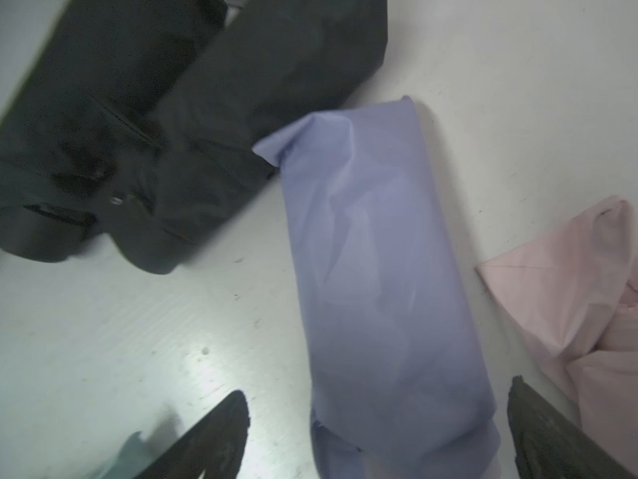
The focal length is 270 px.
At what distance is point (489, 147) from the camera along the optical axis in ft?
0.51

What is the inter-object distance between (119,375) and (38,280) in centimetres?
7.8

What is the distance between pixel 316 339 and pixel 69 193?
15.4 centimetres

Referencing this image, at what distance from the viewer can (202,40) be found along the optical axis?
188 millimetres

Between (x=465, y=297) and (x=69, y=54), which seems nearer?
(x=465, y=297)

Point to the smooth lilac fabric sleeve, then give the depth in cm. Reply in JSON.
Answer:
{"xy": [384, 270], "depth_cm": 11.4}

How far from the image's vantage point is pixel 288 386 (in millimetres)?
139

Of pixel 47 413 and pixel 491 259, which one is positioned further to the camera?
pixel 47 413

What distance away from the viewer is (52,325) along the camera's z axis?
0.17 meters

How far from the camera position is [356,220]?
0.393ft

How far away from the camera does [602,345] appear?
0.10 meters

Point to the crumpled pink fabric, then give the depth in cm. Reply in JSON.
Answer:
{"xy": [629, 332], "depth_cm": 8.9}

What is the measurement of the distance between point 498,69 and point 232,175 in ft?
0.60

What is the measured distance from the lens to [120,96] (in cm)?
17.1

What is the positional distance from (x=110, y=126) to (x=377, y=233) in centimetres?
15.8

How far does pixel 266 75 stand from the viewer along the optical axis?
5.37 inches

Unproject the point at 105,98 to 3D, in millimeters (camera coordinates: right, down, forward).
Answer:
(-114, -71, 165)

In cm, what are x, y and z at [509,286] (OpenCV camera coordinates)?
(10.0, 2.3, 12.7)
